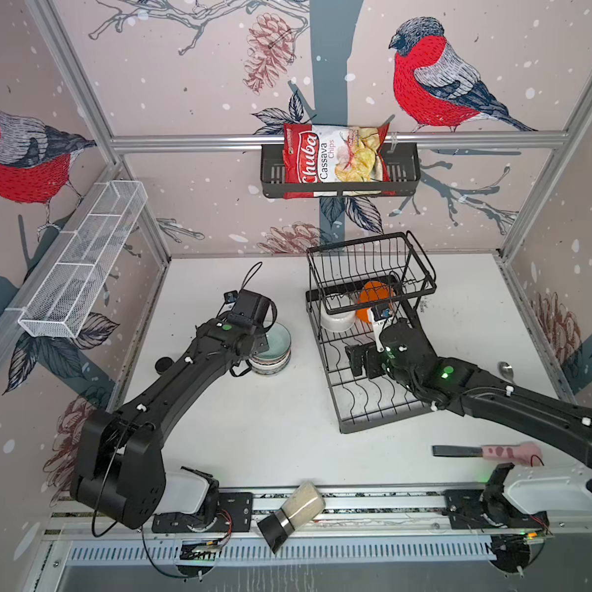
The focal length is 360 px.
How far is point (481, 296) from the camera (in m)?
1.120
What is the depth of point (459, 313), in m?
1.081
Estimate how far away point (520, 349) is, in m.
1.004
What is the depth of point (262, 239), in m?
1.235
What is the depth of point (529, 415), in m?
0.491
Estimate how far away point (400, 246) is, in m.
0.925
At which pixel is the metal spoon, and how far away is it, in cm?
(506, 369), 94.1 cm
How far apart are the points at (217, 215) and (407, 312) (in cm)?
66.9
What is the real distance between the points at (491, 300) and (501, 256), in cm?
24.0
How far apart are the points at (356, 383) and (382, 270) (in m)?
0.296
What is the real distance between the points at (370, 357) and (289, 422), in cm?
30.0
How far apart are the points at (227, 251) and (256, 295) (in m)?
0.639
